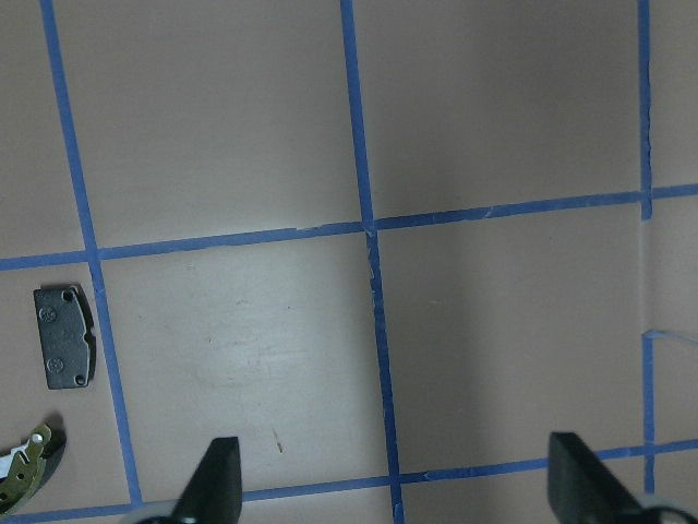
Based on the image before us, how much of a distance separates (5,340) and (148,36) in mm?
291

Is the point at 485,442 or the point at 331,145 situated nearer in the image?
the point at 331,145

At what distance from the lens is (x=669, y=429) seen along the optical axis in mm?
474

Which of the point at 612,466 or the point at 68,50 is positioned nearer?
the point at 68,50

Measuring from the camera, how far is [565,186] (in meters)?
0.438

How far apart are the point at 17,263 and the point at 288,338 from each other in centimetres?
24.2

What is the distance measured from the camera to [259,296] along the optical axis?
0.446 metres

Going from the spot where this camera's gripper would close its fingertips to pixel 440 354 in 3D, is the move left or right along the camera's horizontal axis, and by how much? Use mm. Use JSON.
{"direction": "right", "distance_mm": 67}

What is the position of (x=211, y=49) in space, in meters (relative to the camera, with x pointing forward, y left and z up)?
(0.415, 0.116, 0.176)

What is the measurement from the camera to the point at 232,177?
0.430 metres

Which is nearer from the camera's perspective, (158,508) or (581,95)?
(581,95)

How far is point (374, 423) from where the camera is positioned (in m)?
0.466

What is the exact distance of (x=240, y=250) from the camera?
0.440 metres

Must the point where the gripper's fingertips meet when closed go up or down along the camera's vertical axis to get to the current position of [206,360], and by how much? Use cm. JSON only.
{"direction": "down", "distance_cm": 2.9}

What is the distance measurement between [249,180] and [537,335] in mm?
290

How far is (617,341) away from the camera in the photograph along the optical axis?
0.460m

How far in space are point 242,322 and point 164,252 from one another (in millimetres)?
91

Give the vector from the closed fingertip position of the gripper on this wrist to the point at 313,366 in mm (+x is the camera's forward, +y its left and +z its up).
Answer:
(296, 47, -35)

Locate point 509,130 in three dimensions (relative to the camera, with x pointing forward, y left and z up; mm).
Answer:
(430, -134, 113)

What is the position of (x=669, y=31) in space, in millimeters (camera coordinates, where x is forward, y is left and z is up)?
(421, -265, 195)

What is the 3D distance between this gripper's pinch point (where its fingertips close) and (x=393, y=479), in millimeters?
347

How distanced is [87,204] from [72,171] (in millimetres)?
30

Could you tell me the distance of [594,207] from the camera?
1.448 feet

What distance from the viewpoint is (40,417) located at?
0.457 meters

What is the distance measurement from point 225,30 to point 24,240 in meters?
0.248
